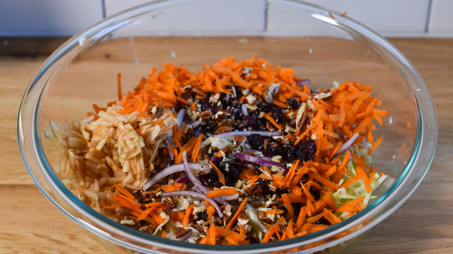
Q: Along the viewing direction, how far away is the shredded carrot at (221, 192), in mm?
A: 370 mm
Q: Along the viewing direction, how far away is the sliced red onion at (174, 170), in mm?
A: 385 mm
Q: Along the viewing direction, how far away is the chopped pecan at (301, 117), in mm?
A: 415 mm
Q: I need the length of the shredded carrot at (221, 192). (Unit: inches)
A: 0.7 in
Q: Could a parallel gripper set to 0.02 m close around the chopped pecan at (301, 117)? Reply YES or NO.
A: YES
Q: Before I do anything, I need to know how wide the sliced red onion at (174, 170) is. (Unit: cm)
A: 0.5 cm
